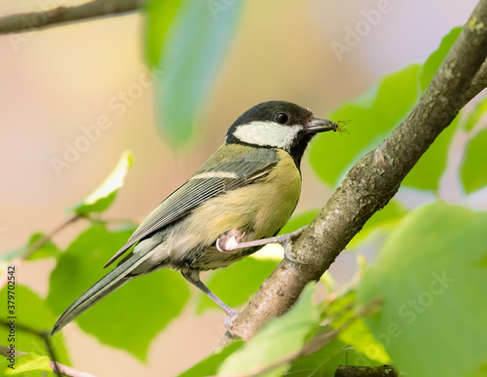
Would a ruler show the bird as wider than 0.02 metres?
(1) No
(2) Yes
2
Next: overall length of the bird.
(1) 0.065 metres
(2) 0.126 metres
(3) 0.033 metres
2
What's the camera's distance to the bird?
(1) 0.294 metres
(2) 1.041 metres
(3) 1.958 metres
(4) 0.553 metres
1
